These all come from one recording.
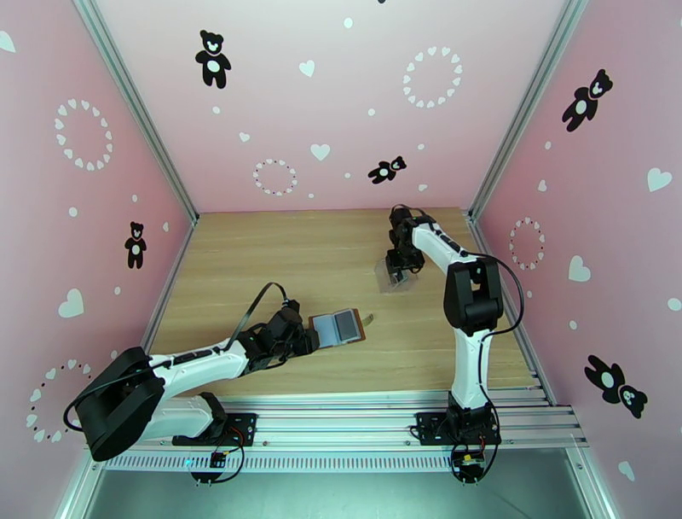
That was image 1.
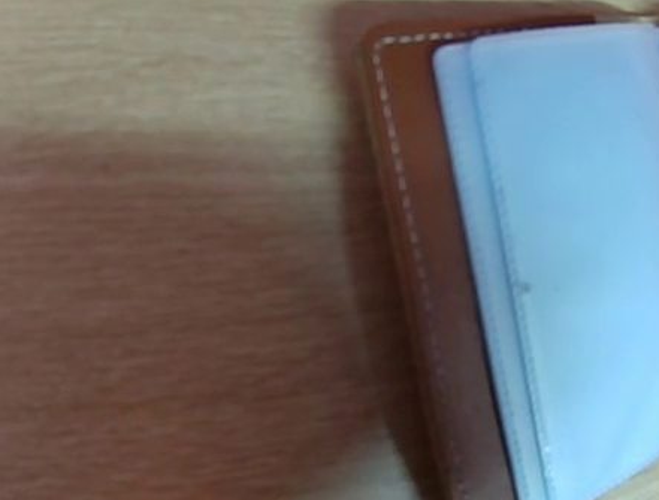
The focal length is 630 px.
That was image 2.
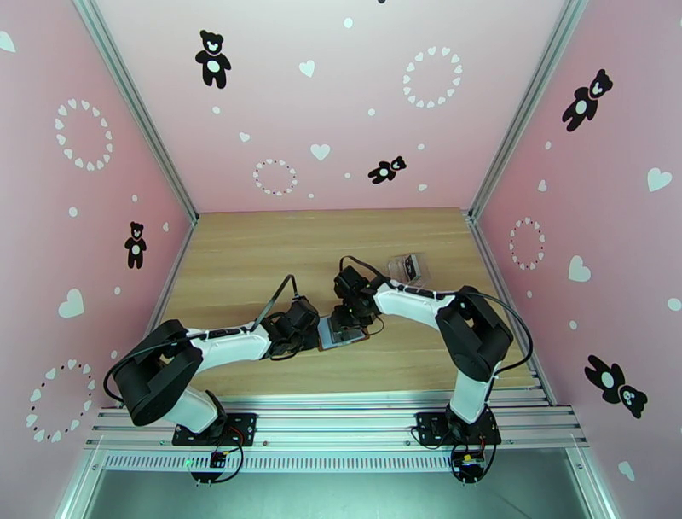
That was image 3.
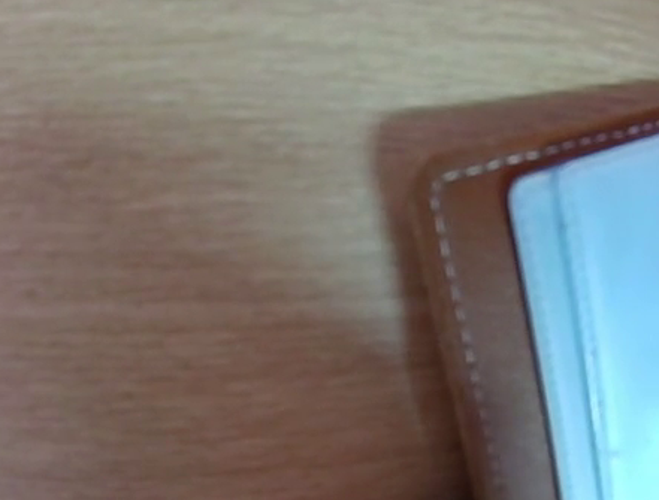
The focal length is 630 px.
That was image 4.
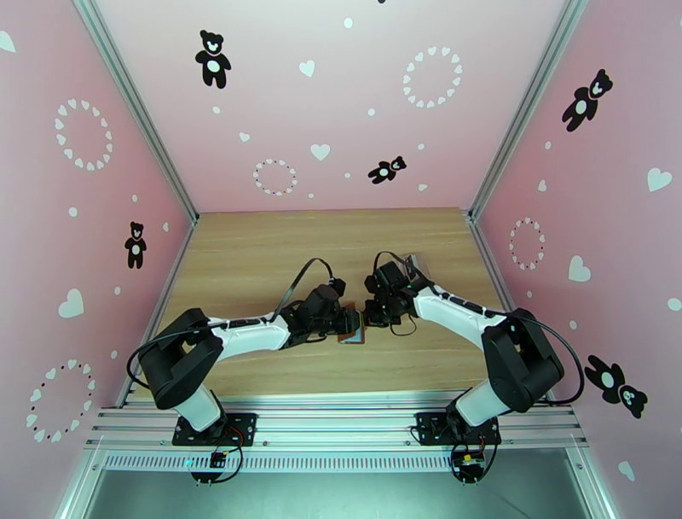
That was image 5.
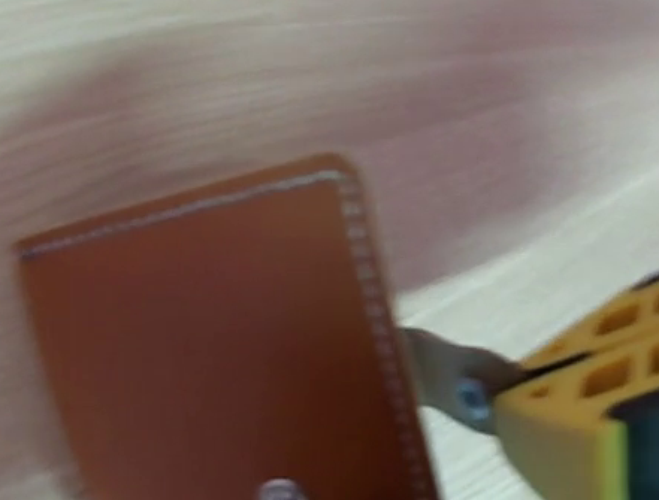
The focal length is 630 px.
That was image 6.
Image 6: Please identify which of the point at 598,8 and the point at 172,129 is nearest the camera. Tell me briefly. The closer one is the point at 172,129.
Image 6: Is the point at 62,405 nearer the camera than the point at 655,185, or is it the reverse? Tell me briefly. The closer one is the point at 62,405.
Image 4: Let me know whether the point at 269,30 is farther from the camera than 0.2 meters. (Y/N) N.
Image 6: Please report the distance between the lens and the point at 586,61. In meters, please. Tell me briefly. It's roughly 0.217 meters from the lens.
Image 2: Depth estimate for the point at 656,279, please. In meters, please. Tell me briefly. Roughly 0.118 meters from the viewpoint.
